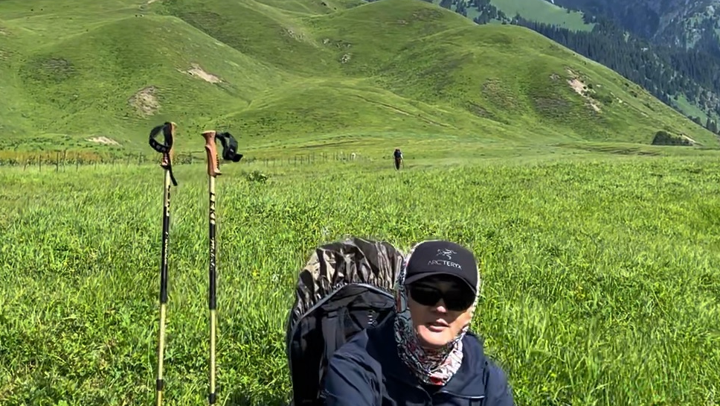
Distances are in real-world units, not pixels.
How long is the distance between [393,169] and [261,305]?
34.5 m

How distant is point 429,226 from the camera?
56.2 feet

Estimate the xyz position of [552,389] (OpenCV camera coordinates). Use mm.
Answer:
(1857, 1832, 6925)

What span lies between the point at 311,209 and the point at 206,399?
42.2 ft

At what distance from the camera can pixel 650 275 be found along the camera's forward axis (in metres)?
12.8

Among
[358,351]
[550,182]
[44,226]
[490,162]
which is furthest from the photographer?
[490,162]

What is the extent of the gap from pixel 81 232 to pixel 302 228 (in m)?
5.12

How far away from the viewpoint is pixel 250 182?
32692mm

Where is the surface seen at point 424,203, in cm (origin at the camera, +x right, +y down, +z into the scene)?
(204, 3, 2272)

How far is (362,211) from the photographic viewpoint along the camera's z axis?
762 inches

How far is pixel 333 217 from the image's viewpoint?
18.0 meters

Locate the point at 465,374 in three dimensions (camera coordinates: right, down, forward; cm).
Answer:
(67, 111, 453)

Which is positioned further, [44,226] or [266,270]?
[44,226]

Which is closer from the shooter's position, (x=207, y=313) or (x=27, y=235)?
(x=207, y=313)

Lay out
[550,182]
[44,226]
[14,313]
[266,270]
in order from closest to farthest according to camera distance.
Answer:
[14,313], [266,270], [44,226], [550,182]

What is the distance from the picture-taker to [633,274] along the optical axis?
12.5m

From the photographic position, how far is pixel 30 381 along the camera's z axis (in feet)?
23.2

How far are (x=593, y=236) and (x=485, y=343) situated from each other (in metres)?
10.1

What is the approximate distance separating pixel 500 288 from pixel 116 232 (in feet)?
27.6

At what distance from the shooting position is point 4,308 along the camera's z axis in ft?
29.4

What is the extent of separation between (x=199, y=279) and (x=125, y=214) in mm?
7363

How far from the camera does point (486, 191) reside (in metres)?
26.7

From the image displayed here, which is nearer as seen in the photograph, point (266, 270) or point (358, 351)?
point (358, 351)
